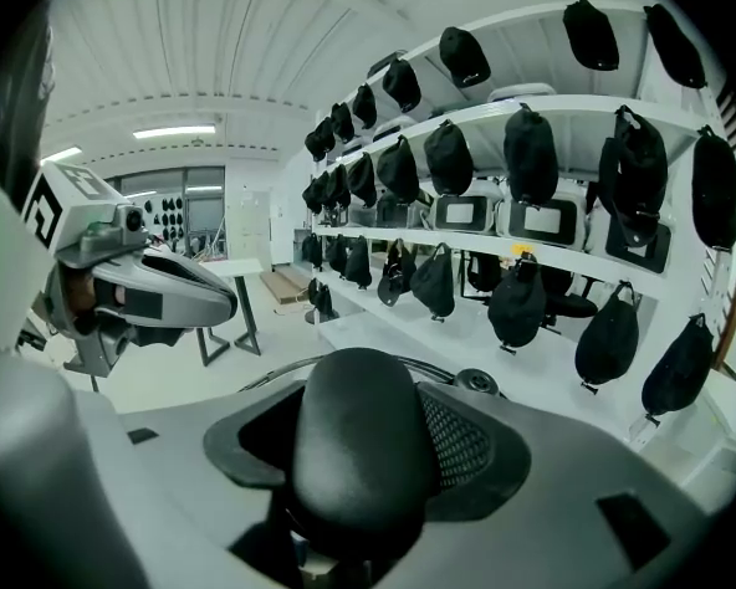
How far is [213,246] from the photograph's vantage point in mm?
3286

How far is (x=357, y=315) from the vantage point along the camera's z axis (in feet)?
6.179

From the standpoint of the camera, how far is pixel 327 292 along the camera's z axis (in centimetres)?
134.0

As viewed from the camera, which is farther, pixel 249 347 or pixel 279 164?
pixel 279 164

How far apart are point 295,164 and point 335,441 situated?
5066mm

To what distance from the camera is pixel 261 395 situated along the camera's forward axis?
7.4 centimetres

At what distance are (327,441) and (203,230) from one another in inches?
194.12

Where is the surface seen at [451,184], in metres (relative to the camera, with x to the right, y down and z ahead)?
(0.267, -0.346, 0.517)

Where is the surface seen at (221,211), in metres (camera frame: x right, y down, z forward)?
(-3.204, -1.821, 3.273)

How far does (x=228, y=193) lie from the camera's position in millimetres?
3019

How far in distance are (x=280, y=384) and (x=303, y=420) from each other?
23 millimetres

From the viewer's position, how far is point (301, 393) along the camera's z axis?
94mm

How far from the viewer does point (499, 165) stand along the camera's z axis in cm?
75.2

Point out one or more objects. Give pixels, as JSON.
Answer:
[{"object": "small valve knob", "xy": [478, 382]}]

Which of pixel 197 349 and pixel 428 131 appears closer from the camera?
pixel 428 131

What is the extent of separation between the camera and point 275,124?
227.2cm

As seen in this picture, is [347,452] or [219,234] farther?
[219,234]

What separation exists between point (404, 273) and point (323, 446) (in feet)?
2.298
